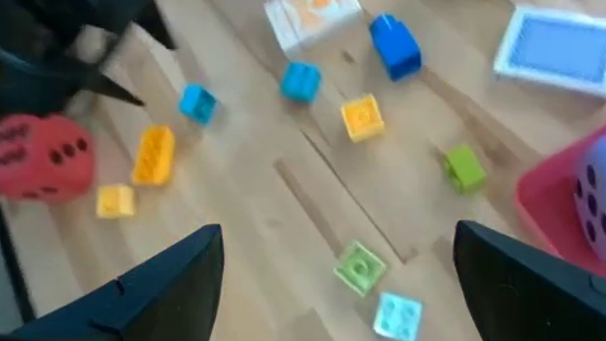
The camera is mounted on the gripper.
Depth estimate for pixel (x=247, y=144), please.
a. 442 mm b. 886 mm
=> a
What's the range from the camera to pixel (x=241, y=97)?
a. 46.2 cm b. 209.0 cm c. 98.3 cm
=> a
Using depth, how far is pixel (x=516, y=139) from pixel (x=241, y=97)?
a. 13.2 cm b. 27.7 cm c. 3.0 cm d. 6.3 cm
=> b
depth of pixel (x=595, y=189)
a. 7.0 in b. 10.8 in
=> b
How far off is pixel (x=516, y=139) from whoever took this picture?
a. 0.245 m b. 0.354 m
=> b
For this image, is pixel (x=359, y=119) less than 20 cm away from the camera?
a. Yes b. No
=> b
